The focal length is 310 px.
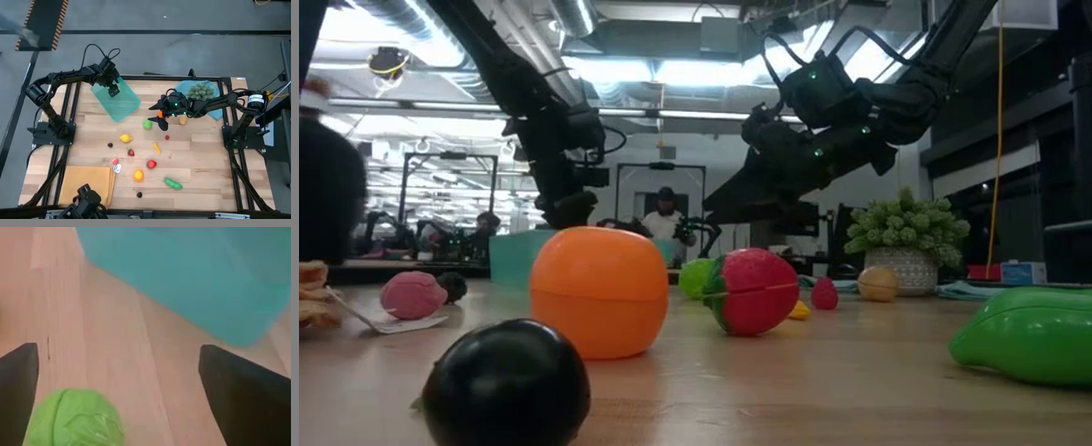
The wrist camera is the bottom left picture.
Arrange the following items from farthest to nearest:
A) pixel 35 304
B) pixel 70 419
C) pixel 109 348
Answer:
pixel 35 304 > pixel 109 348 > pixel 70 419

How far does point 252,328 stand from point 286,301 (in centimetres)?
2.9

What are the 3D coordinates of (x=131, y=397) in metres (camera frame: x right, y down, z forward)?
(-0.010, 0.040, 0.205)

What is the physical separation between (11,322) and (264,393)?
0.212 m

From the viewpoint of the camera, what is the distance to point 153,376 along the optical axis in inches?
8.47

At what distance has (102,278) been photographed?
0.272m

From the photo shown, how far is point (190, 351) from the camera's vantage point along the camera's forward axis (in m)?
0.227

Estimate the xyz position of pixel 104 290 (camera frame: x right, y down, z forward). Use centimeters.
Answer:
(-3.6, -3.9, 26.2)

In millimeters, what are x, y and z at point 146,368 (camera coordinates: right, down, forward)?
(0, 22, 219)

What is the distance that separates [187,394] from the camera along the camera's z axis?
8.17 inches

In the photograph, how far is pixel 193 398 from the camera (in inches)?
8.10

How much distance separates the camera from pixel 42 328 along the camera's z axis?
0.776 feet

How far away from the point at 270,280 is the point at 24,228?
0.827ft

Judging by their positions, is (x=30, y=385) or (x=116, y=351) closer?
(x=30, y=385)

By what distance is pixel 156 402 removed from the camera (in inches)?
8.00

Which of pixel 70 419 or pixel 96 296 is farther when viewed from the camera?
pixel 96 296

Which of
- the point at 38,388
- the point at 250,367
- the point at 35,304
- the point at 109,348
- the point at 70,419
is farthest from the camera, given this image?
the point at 35,304

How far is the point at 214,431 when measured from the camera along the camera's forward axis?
0.635ft

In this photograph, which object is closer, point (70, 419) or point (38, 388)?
point (70, 419)

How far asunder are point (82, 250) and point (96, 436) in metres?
0.201

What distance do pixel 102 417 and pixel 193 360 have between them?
0.293 feet

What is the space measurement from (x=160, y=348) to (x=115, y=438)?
0.086 meters

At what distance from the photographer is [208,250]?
11.53 inches
